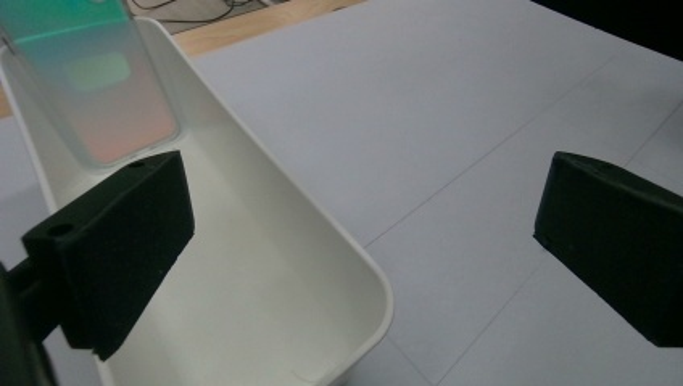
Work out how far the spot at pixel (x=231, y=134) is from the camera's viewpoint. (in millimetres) Approximately 212 millimetres
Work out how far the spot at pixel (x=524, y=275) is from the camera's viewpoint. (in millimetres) Approximately 250 millimetres
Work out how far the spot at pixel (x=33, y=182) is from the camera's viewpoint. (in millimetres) Approximately 269 millimetres
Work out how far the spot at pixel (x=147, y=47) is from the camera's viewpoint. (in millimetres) Approximately 261 millimetres
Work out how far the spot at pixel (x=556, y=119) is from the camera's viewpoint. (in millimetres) Approximately 367 millimetres
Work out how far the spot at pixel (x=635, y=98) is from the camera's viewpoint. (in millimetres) Approximately 401 millimetres
